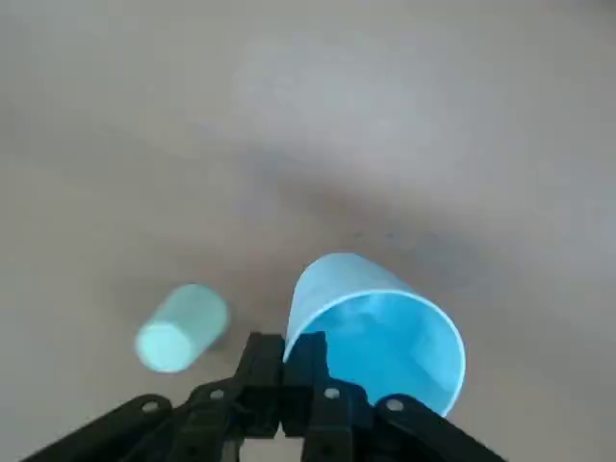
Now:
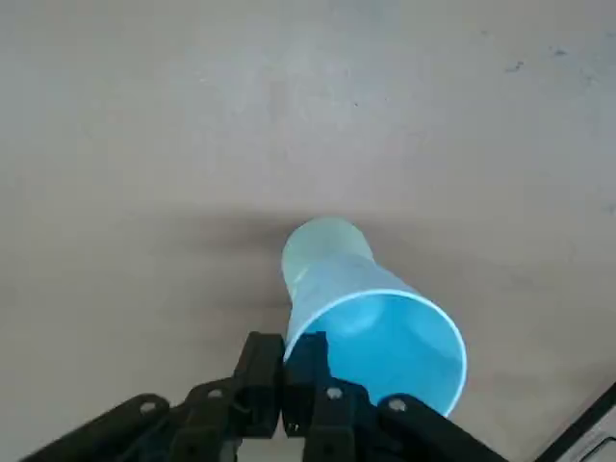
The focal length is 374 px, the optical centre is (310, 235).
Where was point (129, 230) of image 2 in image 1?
[78, 250]
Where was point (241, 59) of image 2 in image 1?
[174, 170]
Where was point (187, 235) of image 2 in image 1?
[113, 266]
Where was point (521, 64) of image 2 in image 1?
[361, 233]
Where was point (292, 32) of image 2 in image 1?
[211, 164]
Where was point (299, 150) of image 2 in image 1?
[197, 239]
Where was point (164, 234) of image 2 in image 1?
[99, 260]
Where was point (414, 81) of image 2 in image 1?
[284, 220]
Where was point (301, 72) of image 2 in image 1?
[211, 191]
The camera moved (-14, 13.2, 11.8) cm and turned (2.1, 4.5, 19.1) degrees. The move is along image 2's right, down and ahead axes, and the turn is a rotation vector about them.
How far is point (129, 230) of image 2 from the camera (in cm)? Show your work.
Same point in image 1: (78, 250)
Lens distortion: small
Corrected for the turn = (78, 250) rotated by (-2.1, -4.5, -19.1) degrees = (56, 349)
Parallax in y = 349 - 230 = 119 px
Pixels from centre = 349 - 235 = 114 px
Depth = (focal length · move down - pixels from centre · move ahead) / parallax = (374 · 13.2 - 114 · 11.8) / 119 = (4936.8 - 1345.2) / 119 = 3591.6 / 119 = 30.2 cm
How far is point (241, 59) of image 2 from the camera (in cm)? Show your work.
Same point in image 1: (174, 170)
Lens distortion: small
Corrected for the turn = (174, 170) rotated by (-2.1, -4.5, -19.1) degrees = (129, 236)
Parallax in y = 236 - 59 = 177 px
Pixels from centre = 236 - 235 = 1 px
Depth = (focal length · move down - pixels from centre · move ahead) / parallax = (374 · 13.2 - 1 · 11.8) / 177 = (4936.8 - 11.8) / 177 = 4925 / 177 = 27.8 cm
